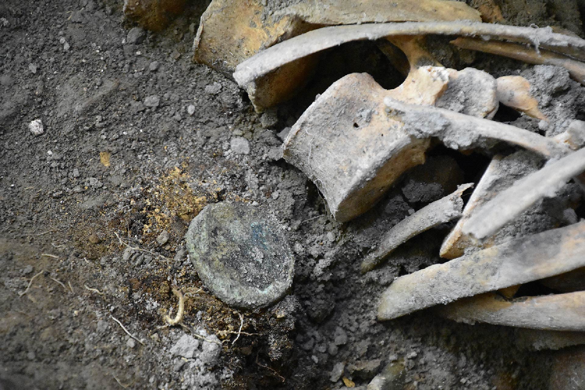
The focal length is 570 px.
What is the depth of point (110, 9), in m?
0.203
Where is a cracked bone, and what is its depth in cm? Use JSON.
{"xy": [368, 135], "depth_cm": 16.9}
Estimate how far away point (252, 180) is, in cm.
19.5
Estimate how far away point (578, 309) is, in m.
0.153
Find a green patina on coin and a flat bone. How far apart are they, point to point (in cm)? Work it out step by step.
Green patina on coin: at (240, 254), depth ≈ 17.6 cm
Flat bone: at (466, 129), depth ≈ 15.8 cm
Gap across the image ≈ 7.4 cm
Depth gap = 17.6 - 15.8 = 1.8 cm
Distance = √(gap across the image² + depth gap²) = √(7.4² + 1.8²) = 7.6 cm
